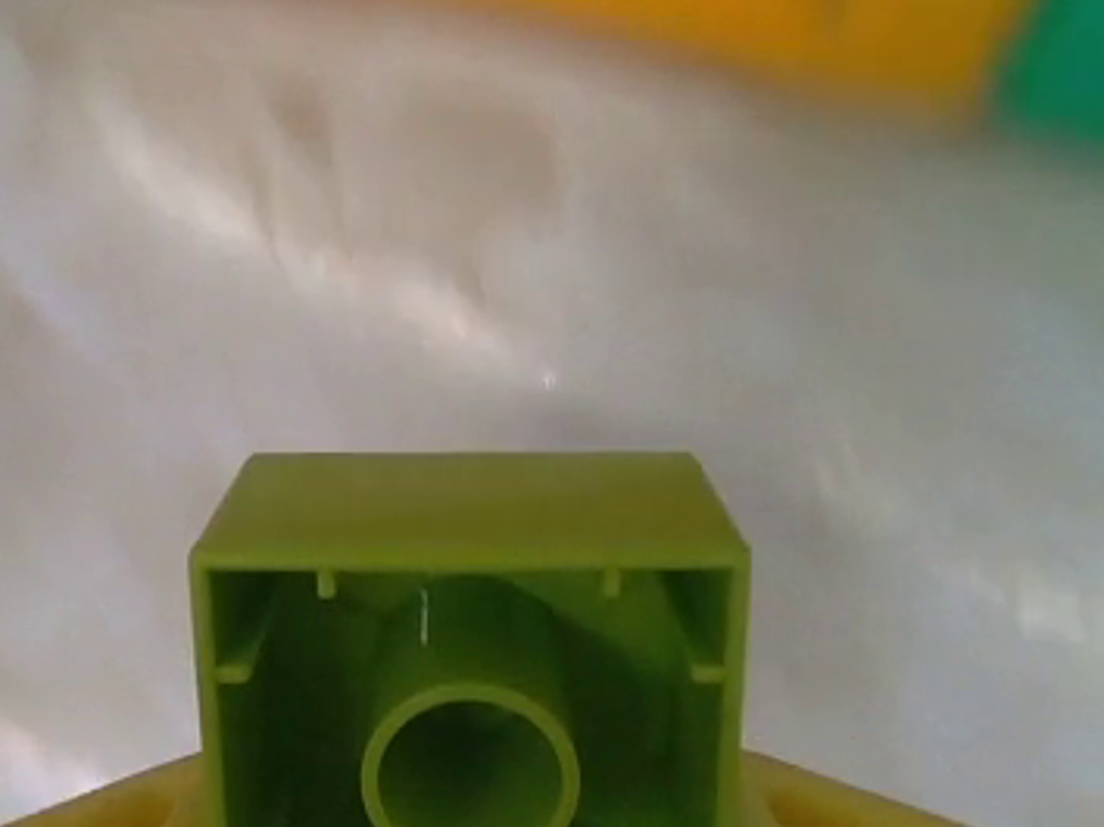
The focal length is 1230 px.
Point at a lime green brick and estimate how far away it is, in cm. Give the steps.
Position in the image: (469, 660)
Endpoints: (210, 772), (734, 772)
Size in the image = 734 - 210 = 524 px
True size: about 3.1 cm
Depth = focal length * true size / size in the image = 1230 * 3.1 / 524 = 7.3 cm
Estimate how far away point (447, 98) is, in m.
0.155
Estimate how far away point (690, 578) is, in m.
0.080
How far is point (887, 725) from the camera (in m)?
0.146
